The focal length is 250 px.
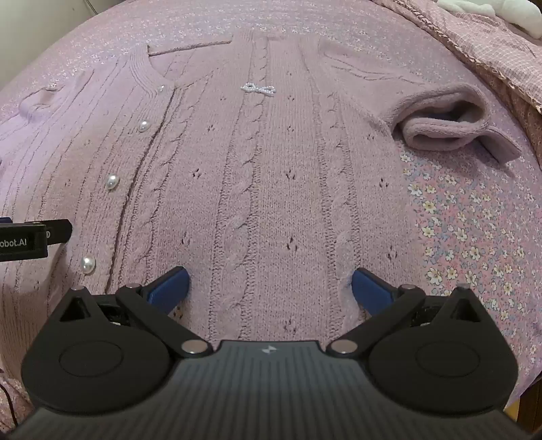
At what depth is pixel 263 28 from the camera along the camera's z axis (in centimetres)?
36.0

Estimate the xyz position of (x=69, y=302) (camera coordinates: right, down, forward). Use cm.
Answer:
(-7.0, 3.1, 6.5)

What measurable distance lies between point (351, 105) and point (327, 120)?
39 millimetres

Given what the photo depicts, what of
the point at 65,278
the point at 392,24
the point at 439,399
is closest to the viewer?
the point at 439,399

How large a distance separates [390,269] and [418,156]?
0.381ft

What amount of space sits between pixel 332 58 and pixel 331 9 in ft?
1.26

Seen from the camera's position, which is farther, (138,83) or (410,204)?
(138,83)

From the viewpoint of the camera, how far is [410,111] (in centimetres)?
18.6

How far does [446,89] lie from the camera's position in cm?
16.8

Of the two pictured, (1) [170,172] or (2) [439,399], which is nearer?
(2) [439,399]

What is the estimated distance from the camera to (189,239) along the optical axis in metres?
0.15

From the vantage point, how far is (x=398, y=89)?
253 millimetres

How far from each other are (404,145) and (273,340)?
19.3 centimetres

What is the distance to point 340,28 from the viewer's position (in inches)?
14.83

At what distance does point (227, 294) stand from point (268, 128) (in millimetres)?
138

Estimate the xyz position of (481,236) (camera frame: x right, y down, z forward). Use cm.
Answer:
(17.6, 1.8, 15.3)

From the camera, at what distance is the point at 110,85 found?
271 mm

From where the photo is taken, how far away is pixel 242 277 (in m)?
0.14

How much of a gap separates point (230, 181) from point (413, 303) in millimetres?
140

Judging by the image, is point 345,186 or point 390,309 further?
point 345,186

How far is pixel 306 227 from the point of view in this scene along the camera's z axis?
0.16 meters

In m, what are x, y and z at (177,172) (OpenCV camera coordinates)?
(-0.069, -0.033, 0.183)

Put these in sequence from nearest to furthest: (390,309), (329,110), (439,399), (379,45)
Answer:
(439,399) < (390,309) < (329,110) < (379,45)
